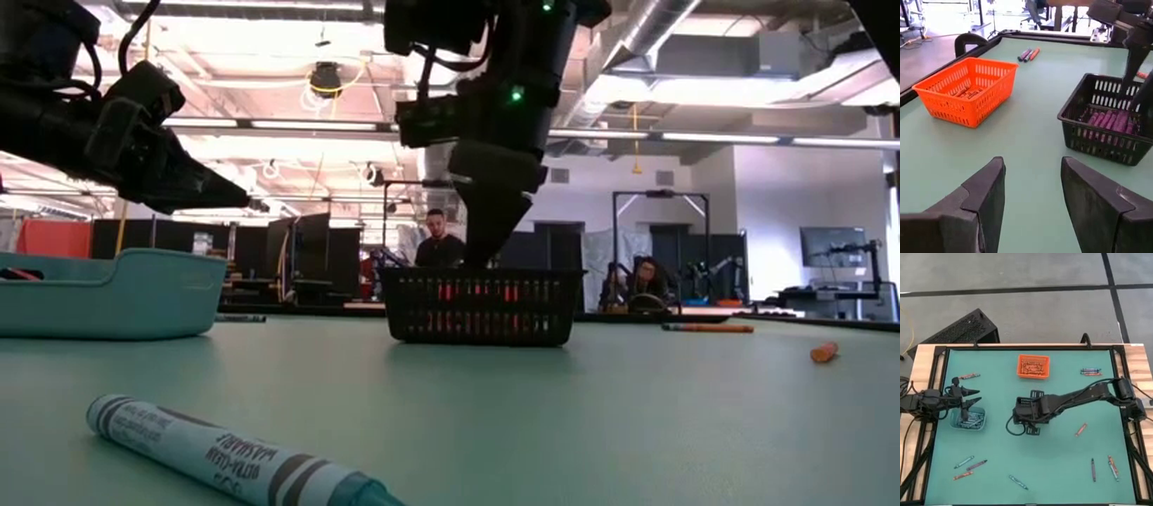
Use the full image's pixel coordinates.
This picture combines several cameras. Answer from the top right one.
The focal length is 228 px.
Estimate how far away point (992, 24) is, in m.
3.355
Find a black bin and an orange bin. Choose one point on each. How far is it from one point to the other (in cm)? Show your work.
Black bin: pixel (1108, 143), depth ≈ 28.0 cm
Orange bin: pixel (966, 92), depth ≈ 45.7 cm
Gap in the image plane ≈ 22.9 cm
Depth gap = 45.7 - 28.0 = 17.7 cm
Straight-line distance = √(gap in the image plane² + depth gap²) = √(22.9² + 17.7²) = 28.9 cm
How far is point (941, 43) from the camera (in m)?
3.351
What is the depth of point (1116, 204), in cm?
6.2
